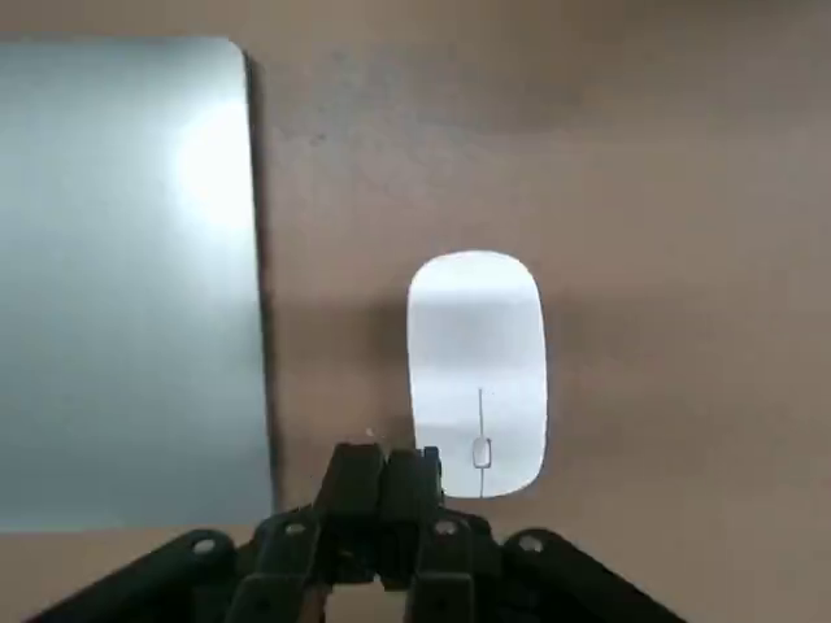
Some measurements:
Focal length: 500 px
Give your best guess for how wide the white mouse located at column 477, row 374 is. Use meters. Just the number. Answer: 0.059
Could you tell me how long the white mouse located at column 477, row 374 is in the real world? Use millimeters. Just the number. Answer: 110
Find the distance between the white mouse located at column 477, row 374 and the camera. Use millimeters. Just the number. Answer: 214
